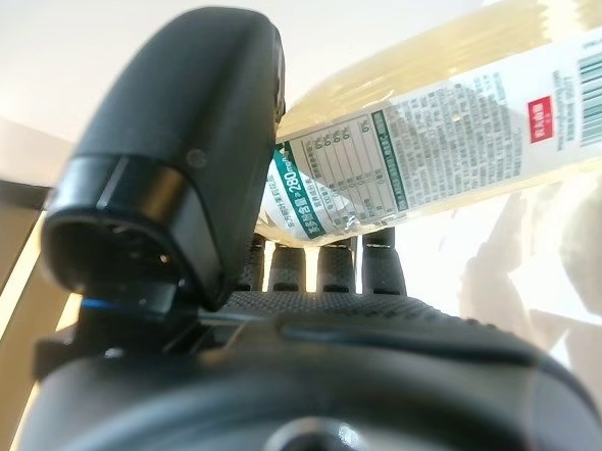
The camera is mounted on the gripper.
How far apart, point to point, are pixel <382, 186> and the bottle at pixel <442, 158>, in cm? Return JSON. Answer: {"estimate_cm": 2}
From where this photo was taken, how far away is the bottle at pixel <442, 158>, in cm? Return JSON. Answer: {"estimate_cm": 9}
Verify: pixel <276, 12> has smaller depth from the camera than pixel <382, 186>. Return JSON. Answer: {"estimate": false}
nearer the camera? pixel <369, 39> or pixel <443, 94>
Return JSON. Answer: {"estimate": "pixel <443, 94>"}
What's the distance to pixel <567, 127> from the camera position, in cm? Return JSON. Answer: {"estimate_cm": 9}
Work out how far pixel <454, 170> is from the camera's viewpoint. (Unit: cm) Return JSON. Answer: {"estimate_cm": 9}
Tell me the distance between pixel <276, 12> and pixel <340, 123>. (Unit: cm) Return JSON. Answer: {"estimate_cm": 25}
Let me know the depth of pixel <340, 123>. (Unit: cm) Return JSON. Answer: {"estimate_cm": 9}
